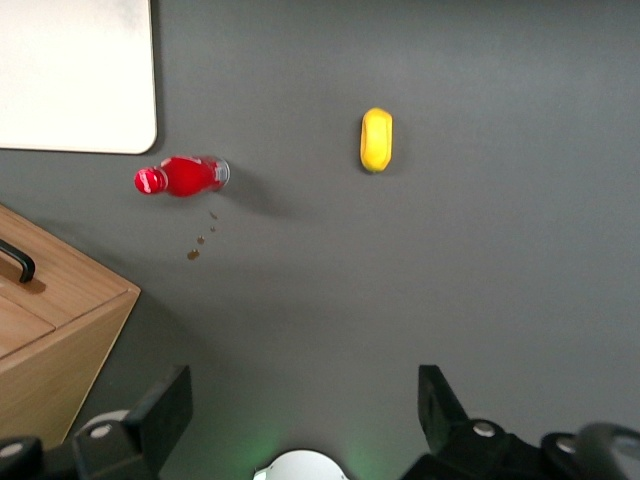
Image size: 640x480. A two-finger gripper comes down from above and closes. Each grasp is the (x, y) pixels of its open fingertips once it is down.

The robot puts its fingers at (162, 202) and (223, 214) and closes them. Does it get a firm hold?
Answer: No

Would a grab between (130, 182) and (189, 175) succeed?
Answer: Yes

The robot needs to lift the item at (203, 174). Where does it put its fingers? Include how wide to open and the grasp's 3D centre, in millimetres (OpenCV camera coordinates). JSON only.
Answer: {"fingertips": [[161, 156], [170, 200]], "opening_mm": 49, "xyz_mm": [-176, -69, 427]}

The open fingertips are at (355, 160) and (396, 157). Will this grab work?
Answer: Yes

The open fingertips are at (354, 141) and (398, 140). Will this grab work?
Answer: Yes

